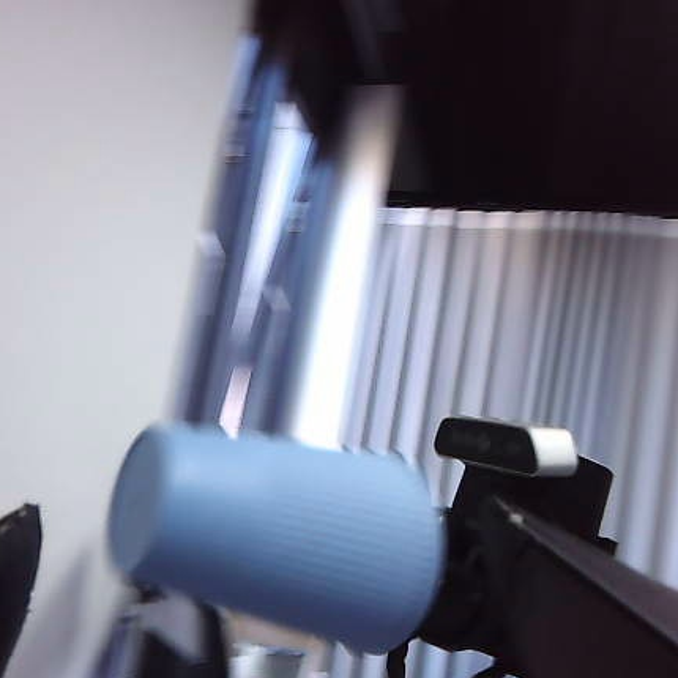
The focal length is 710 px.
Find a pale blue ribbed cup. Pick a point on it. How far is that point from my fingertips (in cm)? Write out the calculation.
Where the fingertips would meet: at (262, 524), depth: about 13.3 cm
Pale blue ribbed cup: at (322, 543), depth: about 25.0 cm
Ahead = object depth - fingertip depth = 25.0 - 13.3 = 11.7 cm
Right of the fingertips: about 2.1 cm
Down from the fingertips: about 3.0 cm
Straight-line distance = sqrt(ahead^2 + right^2 + down^2) = sqrt(11.7^2 + 2.1^2 + 3.0^2) = 12.3 cm
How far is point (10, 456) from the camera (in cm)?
118.4
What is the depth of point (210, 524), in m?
0.246
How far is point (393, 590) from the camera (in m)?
0.253
